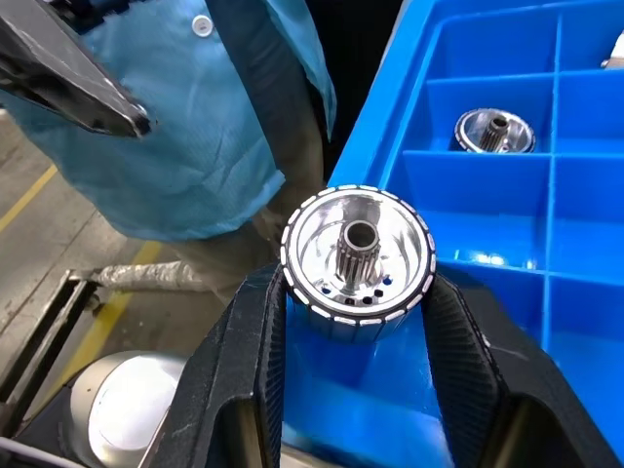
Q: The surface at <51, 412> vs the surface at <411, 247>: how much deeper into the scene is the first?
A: 6.5 in.
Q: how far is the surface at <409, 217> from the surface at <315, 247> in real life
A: 1.0 in.
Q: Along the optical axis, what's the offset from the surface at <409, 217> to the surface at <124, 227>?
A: 14.9 in.
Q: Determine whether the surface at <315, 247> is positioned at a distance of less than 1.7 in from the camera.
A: No.
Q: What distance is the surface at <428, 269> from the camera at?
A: 3.4 in.
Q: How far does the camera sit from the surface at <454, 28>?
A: 7.2 in.
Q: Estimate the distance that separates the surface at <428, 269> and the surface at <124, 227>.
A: 18.1 in.
